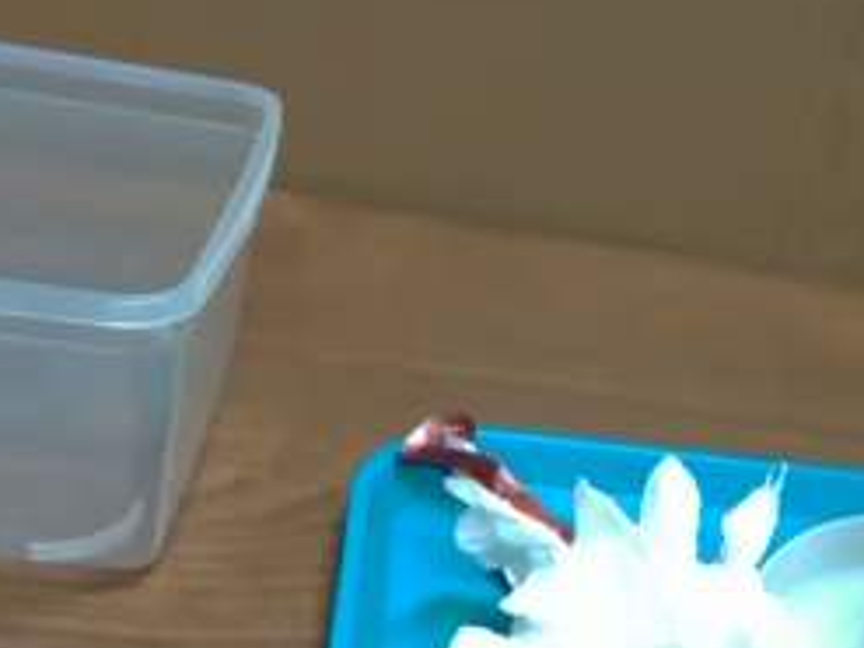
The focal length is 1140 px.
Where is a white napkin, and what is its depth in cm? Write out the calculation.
Location: (648, 621)
Edges: (505, 605), (778, 605)
Span in pixels = 778 - 505 = 273 px
Actual span ≈ 7.5 cm
Distance from the camera = focal length * actual span / span in pixels = 1140 * 7.5 / 273 = 31.3 cm
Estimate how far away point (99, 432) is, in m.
0.305
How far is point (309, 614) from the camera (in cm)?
33.9
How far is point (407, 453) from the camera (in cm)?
38.2
